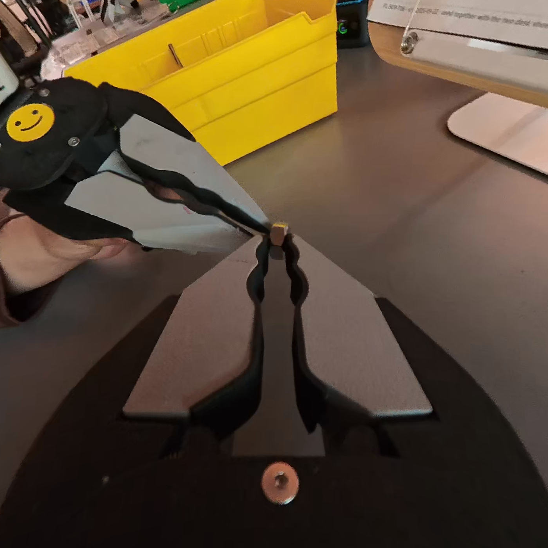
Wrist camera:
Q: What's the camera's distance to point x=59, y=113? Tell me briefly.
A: The camera sees point x=59, y=113 at a depth of 6.8 inches.
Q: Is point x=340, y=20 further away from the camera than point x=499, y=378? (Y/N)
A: Y
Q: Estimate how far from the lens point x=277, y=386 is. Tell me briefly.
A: In camera coordinates, point x=277, y=386 has a depth of 7.3 inches.
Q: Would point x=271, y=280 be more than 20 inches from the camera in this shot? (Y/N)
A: N
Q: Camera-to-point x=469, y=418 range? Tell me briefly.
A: Point x=469, y=418 appears at a camera distance of 2.5 inches.
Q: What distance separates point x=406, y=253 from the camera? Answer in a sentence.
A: From the look of it, point x=406, y=253 is 8.4 inches from the camera.
